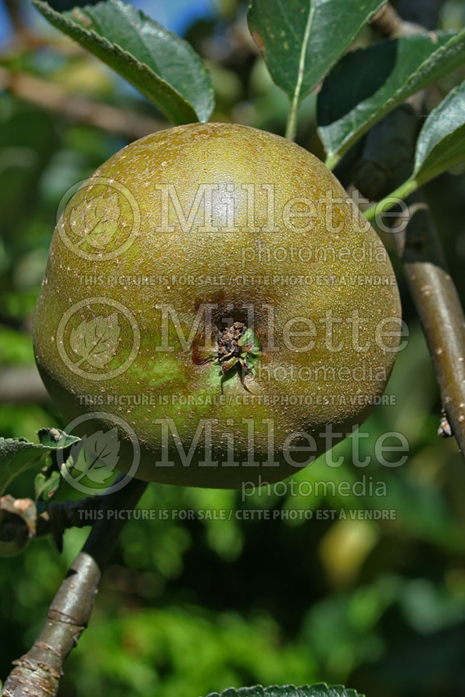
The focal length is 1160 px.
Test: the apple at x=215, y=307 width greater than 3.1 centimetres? Yes.
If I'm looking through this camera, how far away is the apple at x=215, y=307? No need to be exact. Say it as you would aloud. Twenty-four centimetres.
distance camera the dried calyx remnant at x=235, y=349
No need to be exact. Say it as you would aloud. Twenty-four centimetres.
